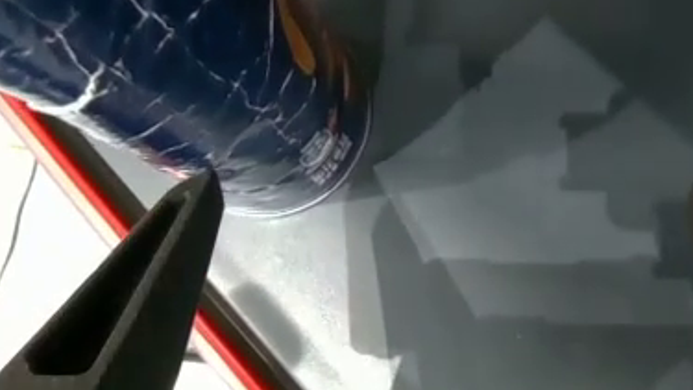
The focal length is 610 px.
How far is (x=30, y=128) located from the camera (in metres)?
0.22

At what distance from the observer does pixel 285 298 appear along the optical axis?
0.674ft

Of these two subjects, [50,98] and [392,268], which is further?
[392,268]

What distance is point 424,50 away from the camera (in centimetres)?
20.6

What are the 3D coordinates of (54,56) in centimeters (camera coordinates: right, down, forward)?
(-3.7, -1.8, 8.3)

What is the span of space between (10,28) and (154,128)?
0.04 metres

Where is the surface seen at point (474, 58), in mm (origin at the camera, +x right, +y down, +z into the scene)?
(43, -46, 201)

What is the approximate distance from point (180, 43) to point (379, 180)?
0.12 metres

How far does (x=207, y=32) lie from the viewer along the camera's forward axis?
9.7 cm

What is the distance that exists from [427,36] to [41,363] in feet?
0.53

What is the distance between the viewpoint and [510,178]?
0.629 feet

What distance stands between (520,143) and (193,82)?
0.394 ft

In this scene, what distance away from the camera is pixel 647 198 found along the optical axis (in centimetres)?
18.0

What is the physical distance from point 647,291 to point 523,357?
43 millimetres

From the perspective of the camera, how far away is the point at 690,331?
0.17 metres

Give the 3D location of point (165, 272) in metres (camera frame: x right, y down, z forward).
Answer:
(-0.027, 0.012, 0.095)

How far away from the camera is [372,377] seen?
194 mm

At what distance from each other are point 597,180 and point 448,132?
51mm

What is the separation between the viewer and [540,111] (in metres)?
0.19

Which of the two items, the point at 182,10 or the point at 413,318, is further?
the point at 413,318

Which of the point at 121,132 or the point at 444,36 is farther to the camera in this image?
the point at 444,36
